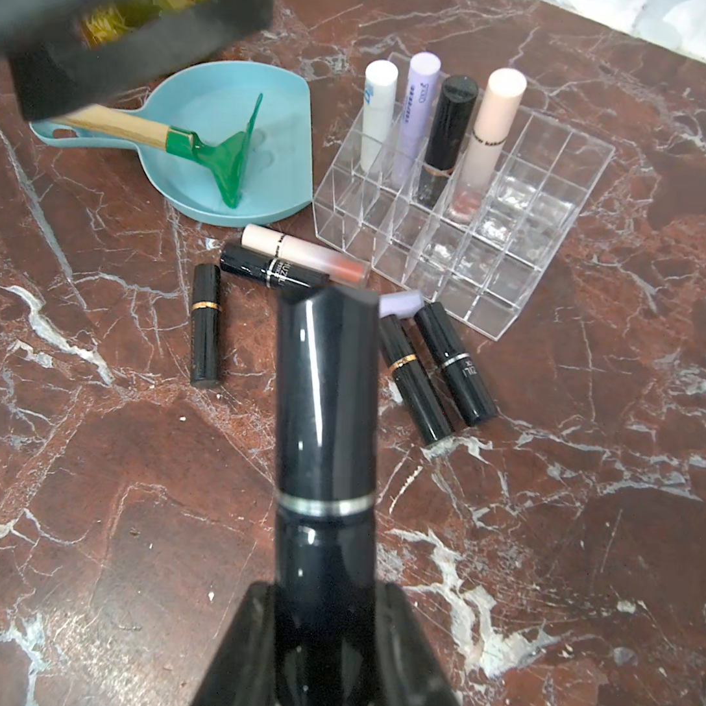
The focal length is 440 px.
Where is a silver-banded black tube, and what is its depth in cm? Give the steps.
Position in the image: (329, 318)
Endpoints: (278, 505), (373, 506)
Size in the image = sqrt((373 - 278)^2 + (506 - 505)^2) = 95 px
True size ≈ 1.8 cm
Distance = focal length * true size / size in the image = 440 * 1.8 / 95 = 8.3 cm
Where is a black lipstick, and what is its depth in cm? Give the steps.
Position in the image: (454, 361)
Endpoints: (426, 305), (484, 421)
Size in the image = sqrt((484 - 426)^2 + (421 - 305)^2) = 130 px
True size ≈ 7.5 cm
Distance = focal length * true size / size in the image = 440 * 7.5 / 130 = 25.4 cm
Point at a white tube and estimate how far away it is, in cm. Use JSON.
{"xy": [381, 73], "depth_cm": 25.5}
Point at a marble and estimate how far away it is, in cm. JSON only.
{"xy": [670, 556], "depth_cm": 24.0}
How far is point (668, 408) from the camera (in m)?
0.268
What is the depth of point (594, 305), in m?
0.294
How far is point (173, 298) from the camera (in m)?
0.312
